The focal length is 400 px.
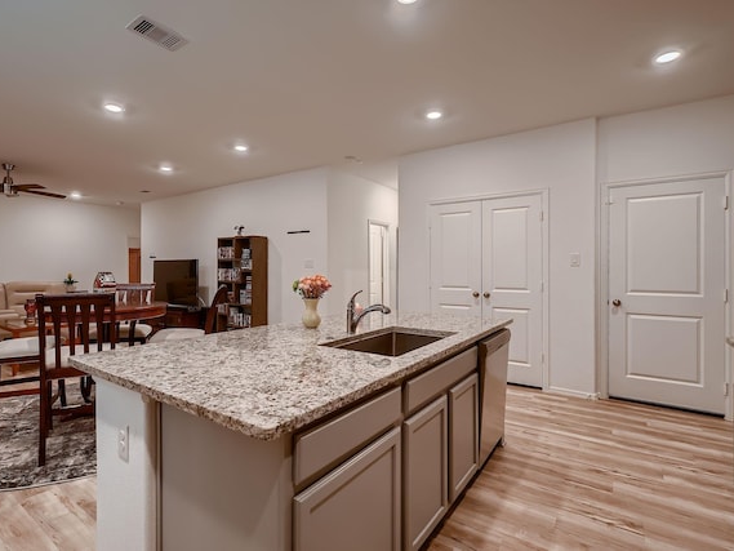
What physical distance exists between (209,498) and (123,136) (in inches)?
166

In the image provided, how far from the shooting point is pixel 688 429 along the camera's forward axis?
10.2 feet

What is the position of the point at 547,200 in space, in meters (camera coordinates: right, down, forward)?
(1.76, -0.73, 3.98)

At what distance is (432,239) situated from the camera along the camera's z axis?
4626mm

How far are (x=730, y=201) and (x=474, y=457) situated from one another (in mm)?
3020

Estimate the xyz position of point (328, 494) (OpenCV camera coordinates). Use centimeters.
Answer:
(-11, 61, 110)

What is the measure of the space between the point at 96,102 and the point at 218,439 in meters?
3.42

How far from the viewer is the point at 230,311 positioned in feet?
19.8

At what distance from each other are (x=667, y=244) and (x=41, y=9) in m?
4.70

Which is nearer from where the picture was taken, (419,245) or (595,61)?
(595,61)

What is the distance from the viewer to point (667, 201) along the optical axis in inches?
139

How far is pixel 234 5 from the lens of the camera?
2103 millimetres

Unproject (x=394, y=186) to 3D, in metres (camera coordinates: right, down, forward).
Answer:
(0.45, -1.52, 6.82)

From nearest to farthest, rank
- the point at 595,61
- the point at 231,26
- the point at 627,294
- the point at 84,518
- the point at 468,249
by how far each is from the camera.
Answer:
the point at 84,518, the point at 231,26, the point at 595,61, the point at 627,294, the point at 468,249

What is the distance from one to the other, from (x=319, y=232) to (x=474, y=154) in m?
2.26

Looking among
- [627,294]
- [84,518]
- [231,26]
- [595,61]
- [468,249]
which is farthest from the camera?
[468,249]

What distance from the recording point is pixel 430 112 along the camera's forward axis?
11.8 ft

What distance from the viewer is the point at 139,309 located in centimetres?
321

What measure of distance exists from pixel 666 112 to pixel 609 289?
62.6 inches

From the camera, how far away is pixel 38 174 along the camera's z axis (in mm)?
5683

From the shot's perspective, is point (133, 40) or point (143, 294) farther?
point (143, 294)

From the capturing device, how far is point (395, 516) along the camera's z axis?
1.43 m

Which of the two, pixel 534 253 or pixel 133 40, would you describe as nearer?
pixel 133 40
